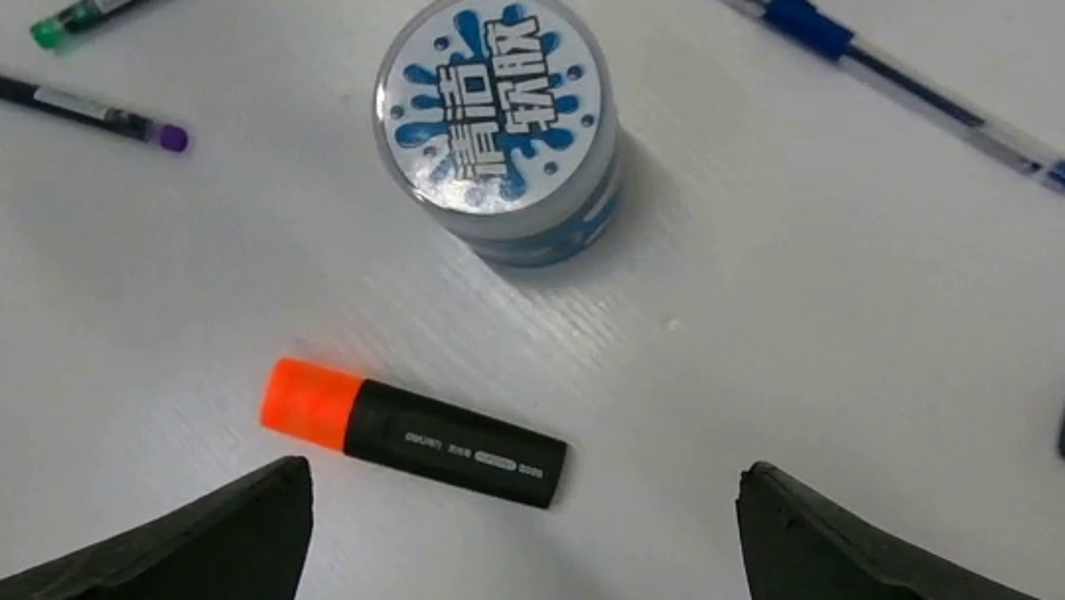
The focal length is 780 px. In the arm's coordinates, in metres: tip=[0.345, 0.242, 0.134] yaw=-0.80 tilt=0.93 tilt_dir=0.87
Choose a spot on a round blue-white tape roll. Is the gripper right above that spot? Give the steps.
Round blue-white tape roll: pixel (496, 109)
Spot straight below the gripper: (580, 453)
Error right in the image ≈ -0.015 m
Error up in the image ≈ 0.092 m
Image right, in the arm's axes = (cos(yaw), sin(yaw)) = (cos(-0.80), sin(-0.80)) = (0.697, -0.717)
Image up, in the arm's axes = (-sin(yaw), cos(yaw)) = (0.717, 0.697)
Move = error right * image right + error up * image up = -0.015 * (0.697, -0.717) + 0.092 * (0.717, 0.697) = (0.056, 0.075) m
Target = tip + move = (0.345, 0.242) + (0.056, 0.075) = (0.401, 0.317) m
Length of the move = sqrt(0.056^2 + 0.075^2) = 0.094 m
Lined up (within 0.02 m)? 0.094 >= 0.02, so no
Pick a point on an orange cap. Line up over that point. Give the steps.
Orange cap: pixel (312, 403)
Spot straight below the gripper: (580, 453)
Error right in the image ≈ -0.089 m
Error up in the image ≈ 0.017 m
Image right, in the arm's axes = (cos(yaw), sin(yaw)) = (cos(-0.80), sin(-0.80)) = (0.697, -0.717)
Image up, in the arm's axes = (-sin(yaw), cos(yaw)) = (0.717, 0.697)
Move = error right * image right + error up * image up = -0.089 * (0.697, -0.717) + 0.017 * (0.717, 0.697) = (-0.050, 0.076) m
Target = tip + move = (0.345, 0.242) + (-0.050, 0.076) = (0.295, 0.318) m
Length of the move = sqrt((-0.050)^2 + 0.076^2) = 0.091 m
Lined up already (within 0.02 m)? 0.091 >= 0.02, so no
